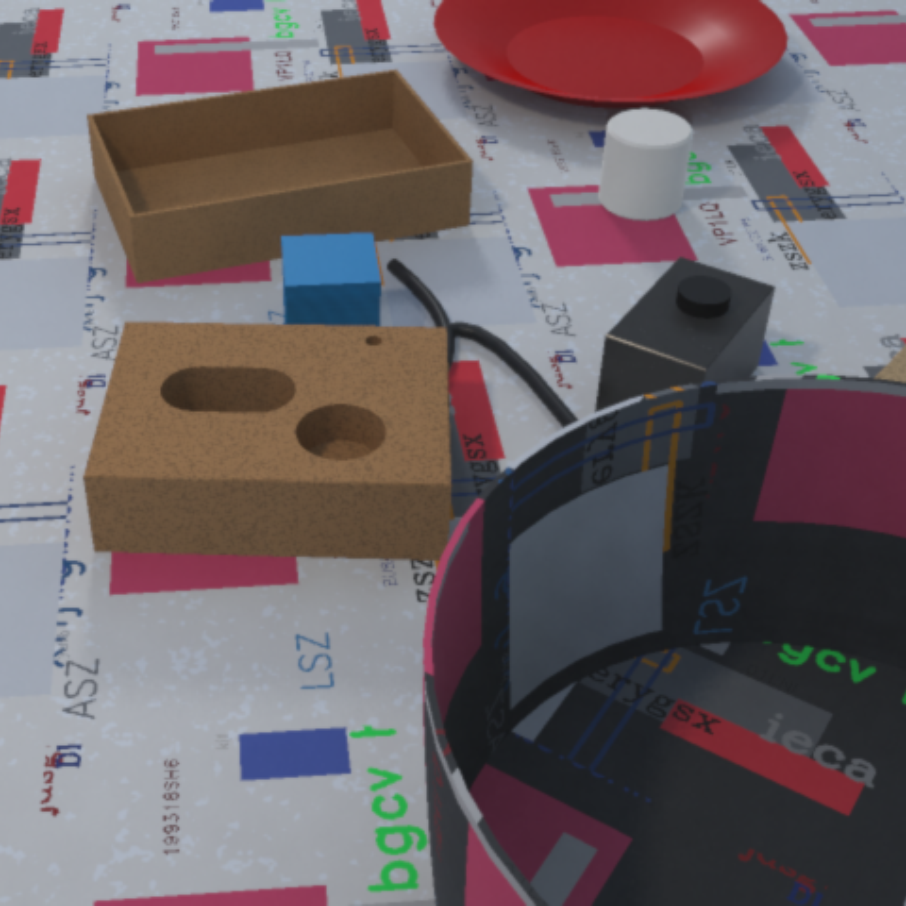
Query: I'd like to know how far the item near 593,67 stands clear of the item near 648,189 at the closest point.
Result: 38 millimeters
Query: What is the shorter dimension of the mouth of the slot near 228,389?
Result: 25 millimeters
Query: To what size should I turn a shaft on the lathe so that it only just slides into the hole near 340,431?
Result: 30 millimeters
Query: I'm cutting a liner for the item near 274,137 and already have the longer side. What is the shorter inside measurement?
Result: 92 millimeters
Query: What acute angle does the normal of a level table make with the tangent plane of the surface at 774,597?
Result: 6 degrees
